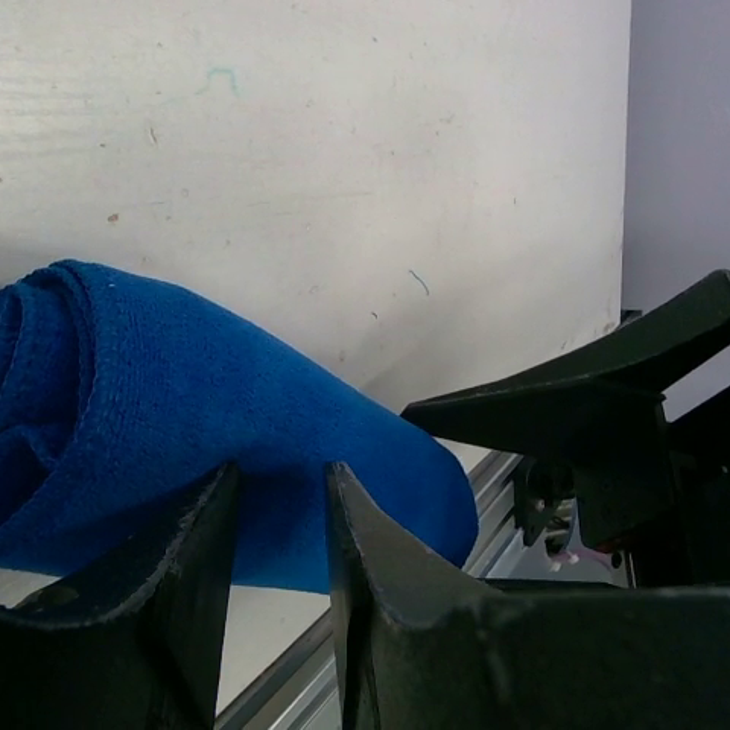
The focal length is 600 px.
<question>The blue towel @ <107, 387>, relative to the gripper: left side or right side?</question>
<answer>left</answer>
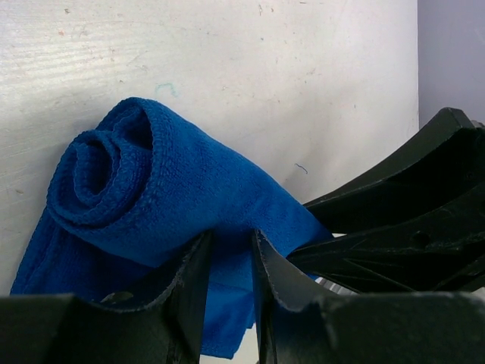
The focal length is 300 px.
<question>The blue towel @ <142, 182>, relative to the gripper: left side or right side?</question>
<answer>left</answer>
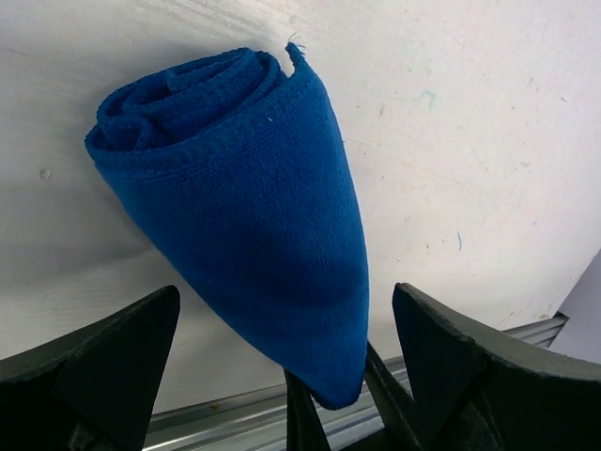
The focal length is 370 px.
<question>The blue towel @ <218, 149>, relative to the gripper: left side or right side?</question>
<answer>left</answer>
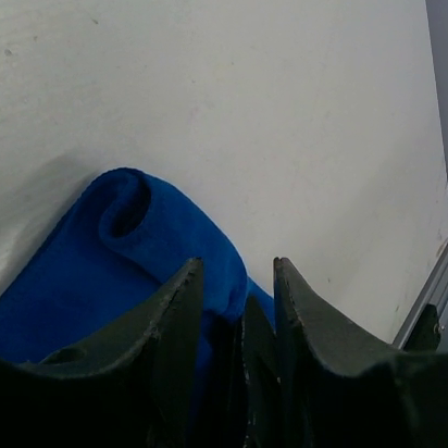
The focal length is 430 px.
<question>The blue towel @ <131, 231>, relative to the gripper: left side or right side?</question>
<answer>left</answer>
